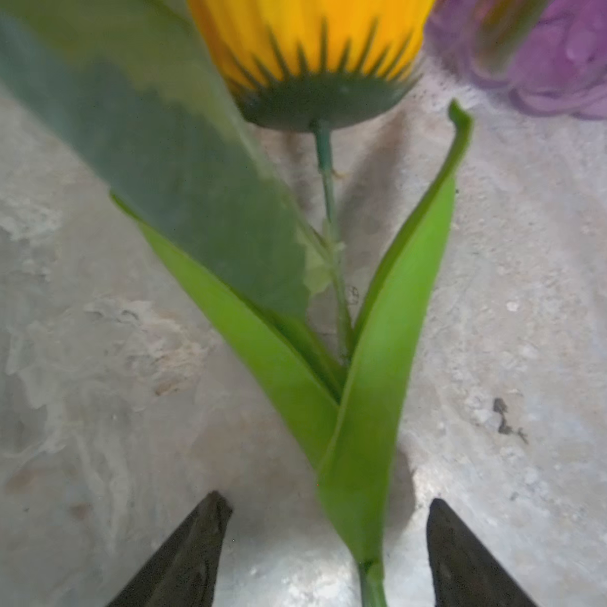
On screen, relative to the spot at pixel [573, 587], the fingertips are higher.
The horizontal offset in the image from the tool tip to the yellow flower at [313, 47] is 2 mm to the left.
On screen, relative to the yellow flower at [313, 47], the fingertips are lower.
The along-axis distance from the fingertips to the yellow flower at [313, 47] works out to 7 mm.
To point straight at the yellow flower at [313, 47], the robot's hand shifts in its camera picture up.
